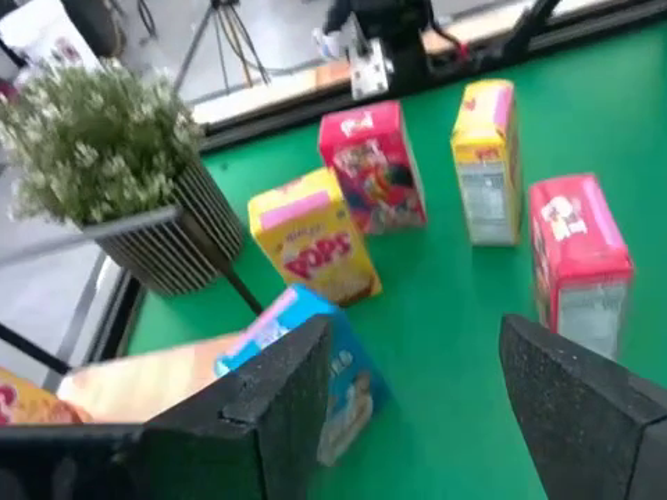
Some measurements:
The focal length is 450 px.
**How far away from the fingertips is the red box at <364, 145>?
Options: 11.7 inches | 3.0 inches | 5.9 inches | 23.2 inches**
11.7 inches

**Compute the distance between the fingertips and the blue cereal box at <359, 389>.
Options: 8.5 inches | 4.0 inches**
8.5 inches

**Can you confirm the jaws are lined up with the yellow box at <309, 238> to within 2 inches?
Options: No | Yes**
No

**In this image, is the potted plant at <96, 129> less than 6 inches from the tips of the fingers?
Options: Yes | No**
No

**Would the gripper still be short of the yellow box at <309, 238> after advancing 23 inches in the direction it points?
Options: No | Yes**
No

